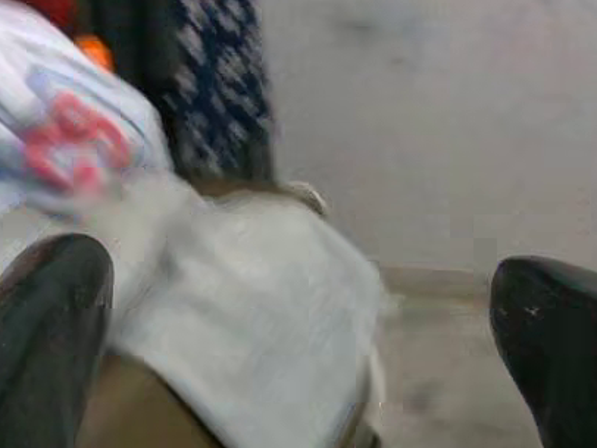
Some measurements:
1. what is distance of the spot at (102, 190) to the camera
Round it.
36 centimetres.
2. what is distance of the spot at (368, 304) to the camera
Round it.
42 centimetres.
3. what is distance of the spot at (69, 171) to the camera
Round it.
37 centimetres.
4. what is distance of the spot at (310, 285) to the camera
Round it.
36 centimetres.
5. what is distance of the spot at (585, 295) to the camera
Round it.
8 centimetres.
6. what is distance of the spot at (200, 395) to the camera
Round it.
29 centimetres.
